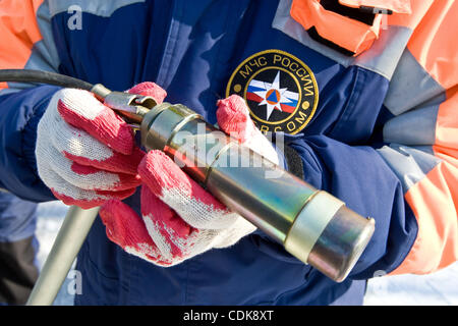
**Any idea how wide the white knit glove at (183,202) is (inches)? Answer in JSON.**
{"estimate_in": 3.9}

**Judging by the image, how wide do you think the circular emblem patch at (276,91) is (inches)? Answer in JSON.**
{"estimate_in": 3.3}

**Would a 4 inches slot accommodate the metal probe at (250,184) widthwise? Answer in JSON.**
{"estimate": true}

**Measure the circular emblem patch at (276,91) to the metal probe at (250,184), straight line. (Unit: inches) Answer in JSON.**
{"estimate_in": 8.1}

